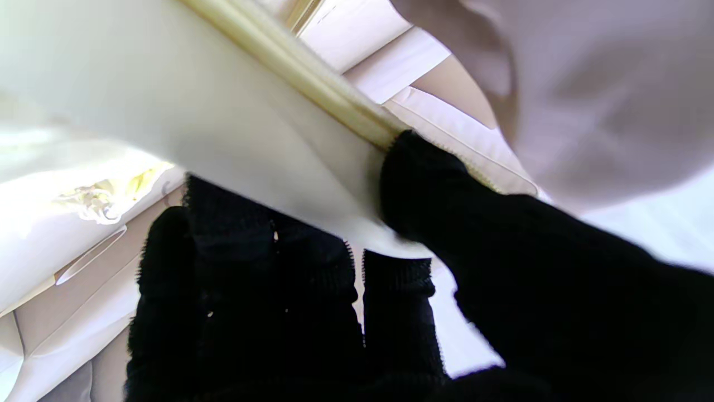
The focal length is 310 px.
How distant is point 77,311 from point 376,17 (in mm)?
539

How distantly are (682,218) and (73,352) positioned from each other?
2.612 ft

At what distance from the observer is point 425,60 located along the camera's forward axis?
42.6 centimetres

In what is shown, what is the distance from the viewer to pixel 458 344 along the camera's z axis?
14.89 inches

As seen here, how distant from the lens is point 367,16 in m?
0.328

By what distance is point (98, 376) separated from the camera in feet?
1.336

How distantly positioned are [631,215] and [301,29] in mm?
442

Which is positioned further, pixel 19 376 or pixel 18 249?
pixel 19 376

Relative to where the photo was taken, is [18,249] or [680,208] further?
[680,208]

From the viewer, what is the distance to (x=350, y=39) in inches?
13.56

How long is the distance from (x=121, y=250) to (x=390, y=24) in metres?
0.467

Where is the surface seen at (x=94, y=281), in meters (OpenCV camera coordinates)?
(-0.344, 0.112, 0.416)

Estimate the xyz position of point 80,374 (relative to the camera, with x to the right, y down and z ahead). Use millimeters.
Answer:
(-361, 238, 409)

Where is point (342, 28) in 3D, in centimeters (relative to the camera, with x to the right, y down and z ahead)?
(-0.2, -17.8, 31.5)

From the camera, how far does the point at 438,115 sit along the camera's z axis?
406 mm

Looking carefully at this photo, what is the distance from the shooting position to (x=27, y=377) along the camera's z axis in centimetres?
39.9

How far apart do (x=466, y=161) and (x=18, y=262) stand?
508 mm

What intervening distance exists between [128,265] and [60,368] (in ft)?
0.520

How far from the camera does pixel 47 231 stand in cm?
29.3

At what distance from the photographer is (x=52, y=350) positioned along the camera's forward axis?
396mm

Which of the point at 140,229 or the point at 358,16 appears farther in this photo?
the point at 140,229
